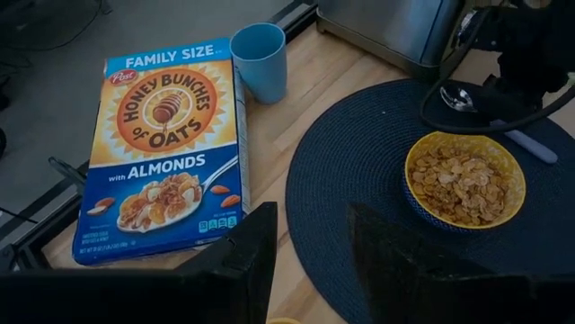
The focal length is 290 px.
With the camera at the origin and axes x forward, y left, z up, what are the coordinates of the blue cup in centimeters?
43.4, 4.7, 18.4

